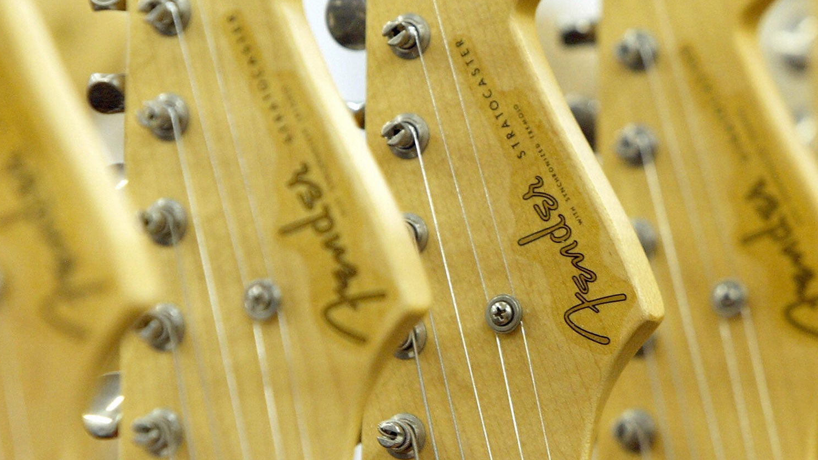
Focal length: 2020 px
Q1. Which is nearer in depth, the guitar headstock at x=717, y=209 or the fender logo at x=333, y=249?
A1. fender logo

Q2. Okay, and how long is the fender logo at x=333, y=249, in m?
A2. 0.04

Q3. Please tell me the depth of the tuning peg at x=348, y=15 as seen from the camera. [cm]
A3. 48

